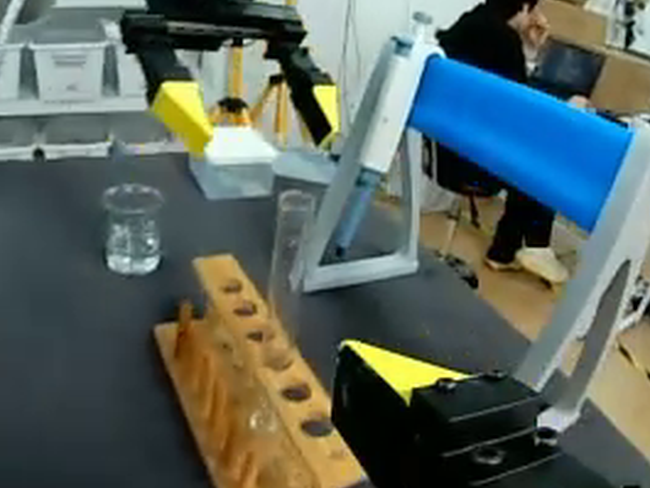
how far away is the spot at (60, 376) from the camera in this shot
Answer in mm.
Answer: 386
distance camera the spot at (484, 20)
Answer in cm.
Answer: 166.4
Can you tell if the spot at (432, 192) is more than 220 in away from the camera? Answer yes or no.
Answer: No.
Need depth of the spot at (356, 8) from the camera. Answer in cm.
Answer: 265.0
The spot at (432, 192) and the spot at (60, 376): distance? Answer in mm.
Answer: 2389
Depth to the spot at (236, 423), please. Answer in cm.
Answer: 33.6
